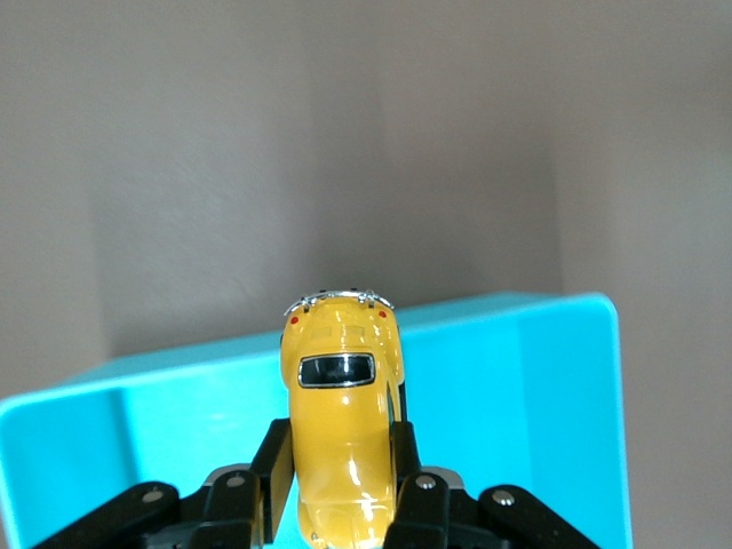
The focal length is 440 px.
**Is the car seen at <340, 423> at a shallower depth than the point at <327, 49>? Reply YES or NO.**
YES

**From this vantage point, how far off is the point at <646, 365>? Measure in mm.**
Looks like 374 mm.

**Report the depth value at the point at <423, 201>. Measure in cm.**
Somewhere near 32.8 cm.

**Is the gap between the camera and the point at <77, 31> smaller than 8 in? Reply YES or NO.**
NO

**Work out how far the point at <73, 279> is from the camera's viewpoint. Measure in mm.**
288 mm or so.

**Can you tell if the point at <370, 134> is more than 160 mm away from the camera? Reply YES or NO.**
YES

